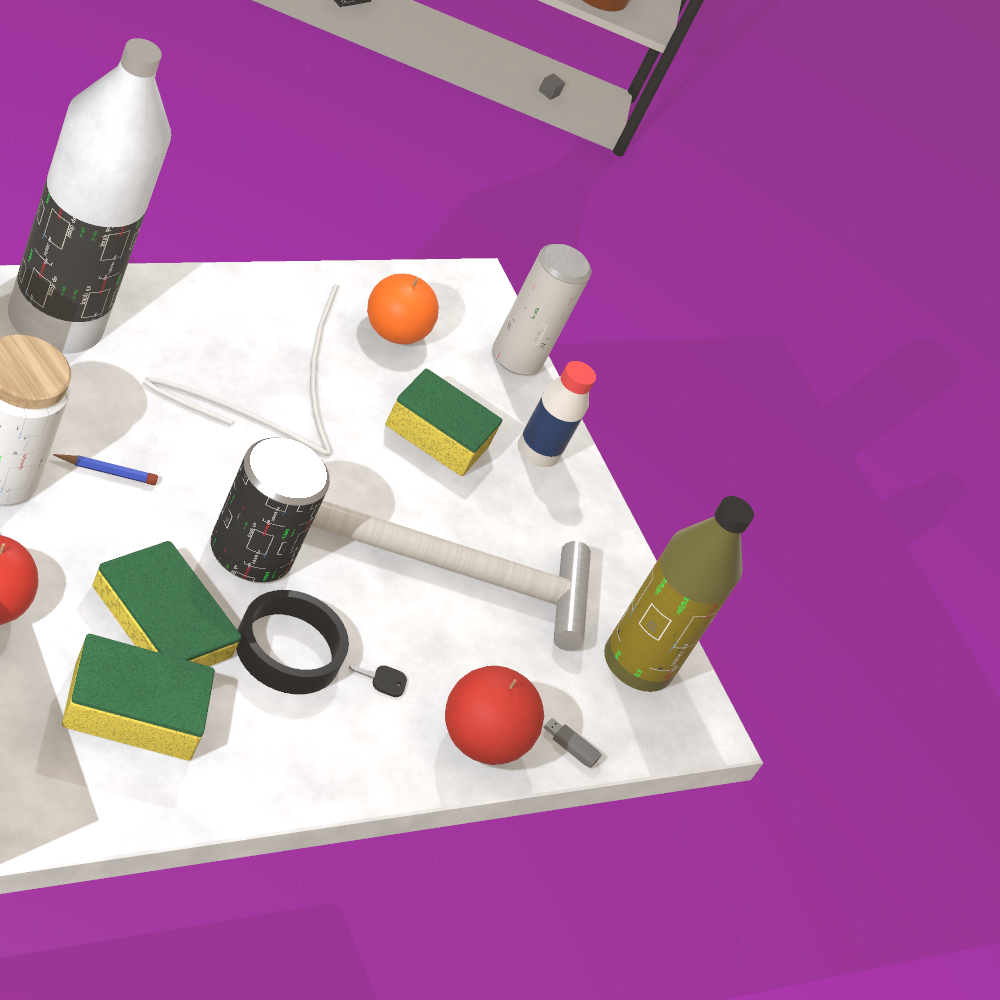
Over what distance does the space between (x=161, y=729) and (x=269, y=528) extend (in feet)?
0.690

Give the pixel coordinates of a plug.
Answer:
(573, 743)

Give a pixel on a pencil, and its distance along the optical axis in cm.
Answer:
(110,468), 205.9 cm

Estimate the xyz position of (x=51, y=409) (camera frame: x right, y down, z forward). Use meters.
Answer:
(-0.359, -0.072, 1.929)

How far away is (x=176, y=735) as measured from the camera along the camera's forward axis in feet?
6.134

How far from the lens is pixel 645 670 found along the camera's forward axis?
6.899 ft

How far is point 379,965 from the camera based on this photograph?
293.5 cm

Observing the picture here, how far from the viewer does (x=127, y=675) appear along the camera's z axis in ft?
6.161

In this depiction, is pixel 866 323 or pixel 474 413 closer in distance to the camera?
pixel 474 413

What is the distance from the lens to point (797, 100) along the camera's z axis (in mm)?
4578

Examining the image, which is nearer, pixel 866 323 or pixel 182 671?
pixel 182 671

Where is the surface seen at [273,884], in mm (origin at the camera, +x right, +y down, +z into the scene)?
(-278, 472, 2957)

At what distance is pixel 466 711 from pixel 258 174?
2051 mm

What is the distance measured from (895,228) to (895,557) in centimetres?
85.7

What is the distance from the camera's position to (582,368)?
87.20 inches

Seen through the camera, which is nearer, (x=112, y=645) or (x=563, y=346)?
(x=112, y=645)

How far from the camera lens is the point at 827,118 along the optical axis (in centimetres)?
457.4

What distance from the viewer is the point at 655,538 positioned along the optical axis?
3621 mm

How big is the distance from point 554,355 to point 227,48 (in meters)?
0.791
